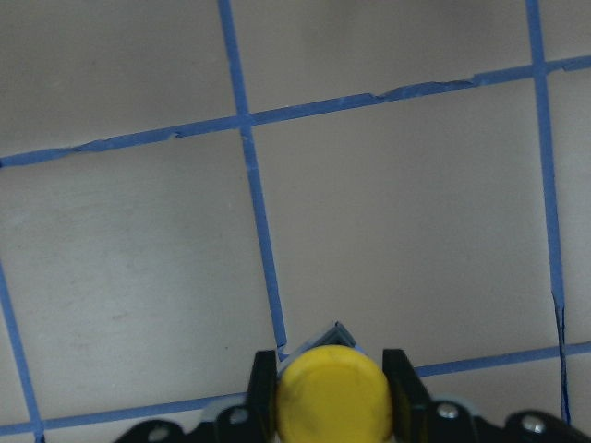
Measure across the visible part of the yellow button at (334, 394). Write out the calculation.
Physical size ≈ 3.6 cm
Opposite edges: (277, 394), (389, 394)
Size in pixels = 389 − 277 = 112 px
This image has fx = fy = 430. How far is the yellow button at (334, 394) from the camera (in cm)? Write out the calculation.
Depth = focal length × physical size ÷ size in pixels = 430 × 3.6 ÷ 112 = 13.8 cm
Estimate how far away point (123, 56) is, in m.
0.35
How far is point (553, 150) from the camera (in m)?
0.34
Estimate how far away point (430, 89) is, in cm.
34.2
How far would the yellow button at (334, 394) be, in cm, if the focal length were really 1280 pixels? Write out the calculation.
Depth = focal length × physical size ÷ size in pixels = 1280 × 3.6 ÷ 112 = 41.1 cm
